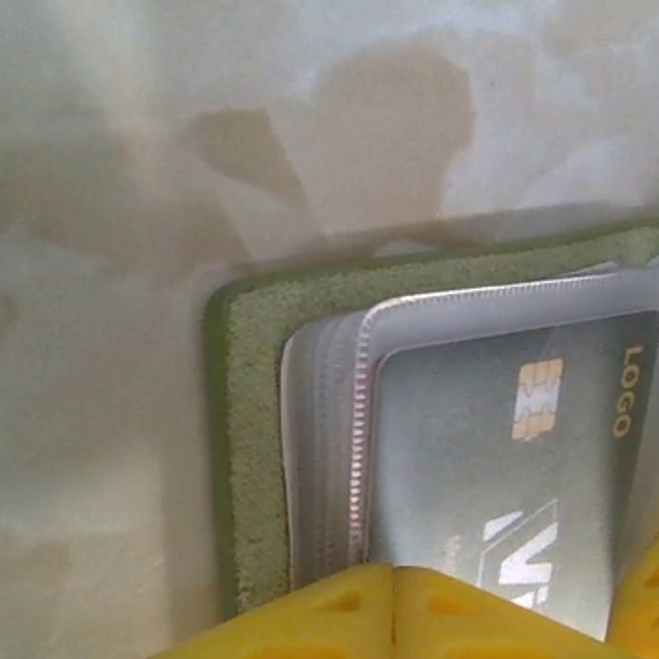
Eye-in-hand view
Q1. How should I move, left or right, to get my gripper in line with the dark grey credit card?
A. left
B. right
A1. B.

